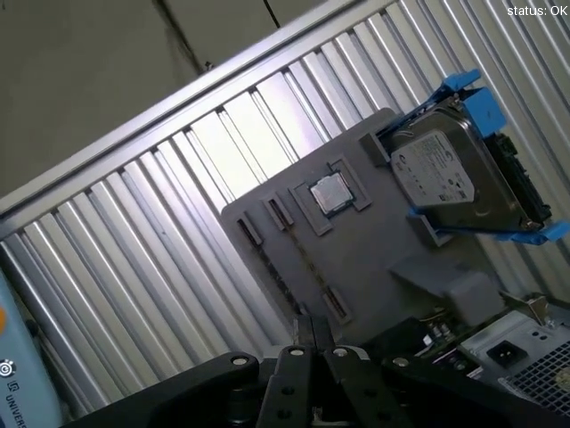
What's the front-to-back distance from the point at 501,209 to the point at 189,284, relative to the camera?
13.5 centimetres.
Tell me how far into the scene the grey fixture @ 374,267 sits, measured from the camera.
36.2 centimetres.
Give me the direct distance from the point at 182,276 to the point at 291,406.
30.6 centimetres.
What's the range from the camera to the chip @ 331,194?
34.7 centimetres.
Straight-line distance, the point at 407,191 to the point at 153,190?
25.7 centimetres.
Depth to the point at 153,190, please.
36.1 centimetres.
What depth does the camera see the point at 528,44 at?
36.8 centimetres.
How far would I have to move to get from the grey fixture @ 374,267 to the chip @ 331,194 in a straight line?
8.9 centimetres.
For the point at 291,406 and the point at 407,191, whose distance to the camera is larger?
The point at 407,191.
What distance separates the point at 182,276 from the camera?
36.4 centimetres.
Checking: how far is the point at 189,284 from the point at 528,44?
43.7 centimetres.
